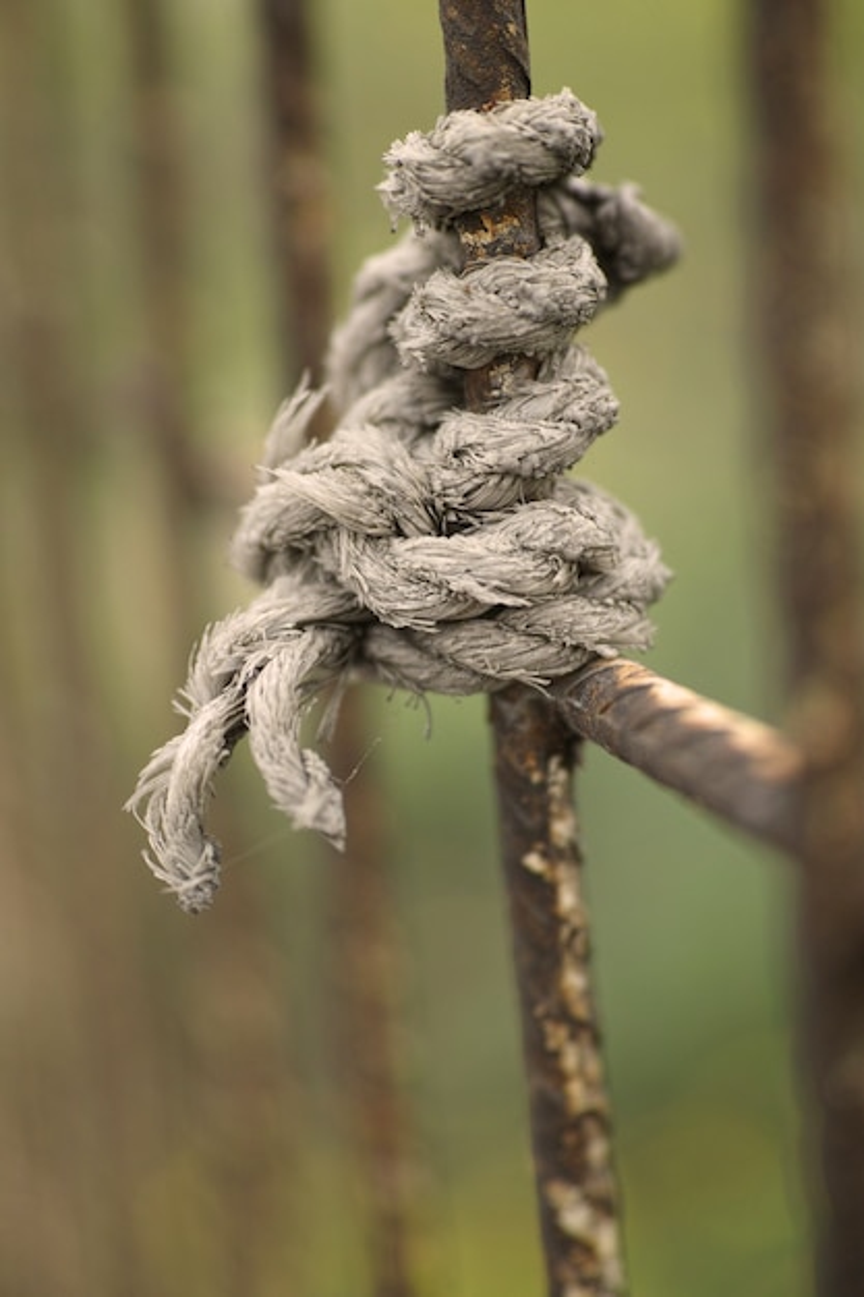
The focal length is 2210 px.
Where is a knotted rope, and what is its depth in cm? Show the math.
Location: (427, 483)
Edges: (197, 906), (595, 123)
Size in the image = √((595 − 197)² + (906 − 123)²) = 878 px
Physical size ≈ 10.3 cm
Distance from the camera = focal length × physical size / size in the image = 2210 × 10.3 / 878 = 25.9 cm
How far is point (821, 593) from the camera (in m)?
0.218
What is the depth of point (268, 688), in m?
0.254
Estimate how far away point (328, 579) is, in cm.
27.1
